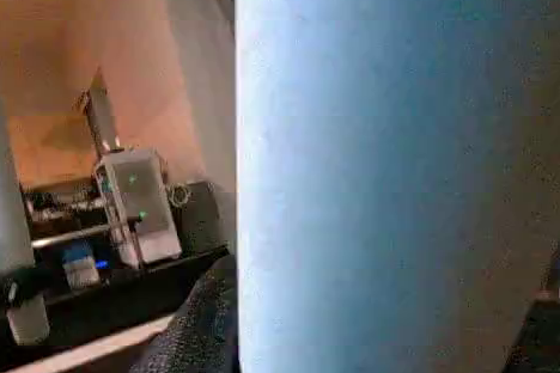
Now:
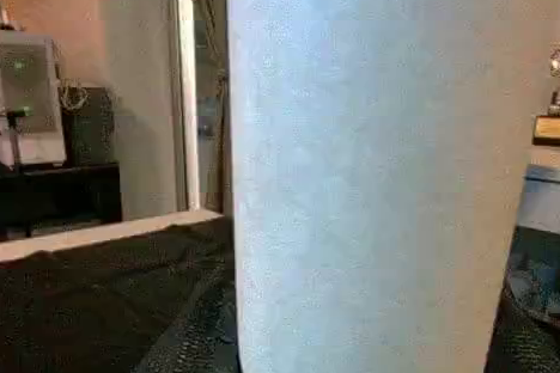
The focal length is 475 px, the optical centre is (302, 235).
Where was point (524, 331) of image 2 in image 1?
on the gripper
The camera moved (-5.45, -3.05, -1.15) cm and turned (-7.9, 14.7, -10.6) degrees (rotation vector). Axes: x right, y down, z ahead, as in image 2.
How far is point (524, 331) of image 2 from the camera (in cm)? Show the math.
In image 1: it moves with the camera, so can't triangulate
Estimated depth ≈ 7.9 cm
